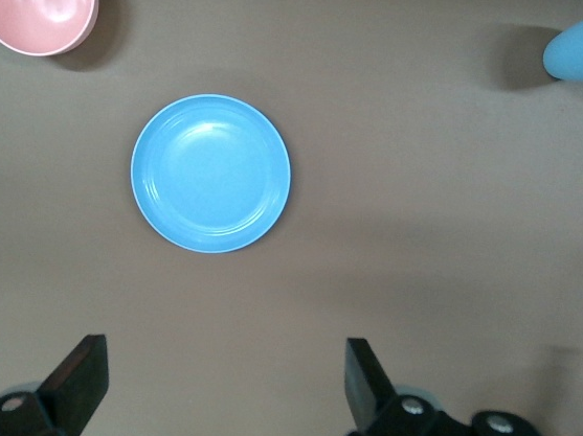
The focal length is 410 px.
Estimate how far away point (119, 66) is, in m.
0.505
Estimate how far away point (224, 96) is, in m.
0.489
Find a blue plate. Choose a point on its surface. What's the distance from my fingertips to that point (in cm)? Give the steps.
Where the fingertips would meet: at (230, 347), depth ≈ 16.4 cm
Blue plate: at (210, 173), depth ≈ 52.3 cm
Ahead = object depth − fingertip depth = 52.3 − 16.4 = 35.9 cm
Right of the fingertips ≈ -4.8 cm
Down from the fingertips ≈ -9.5 cm
Straight-line distance = √(ahead² + right² + down²) = √(35.9² + (-4.8)² + (-9.5)²) = 37.4 cm
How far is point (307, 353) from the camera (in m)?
0.571
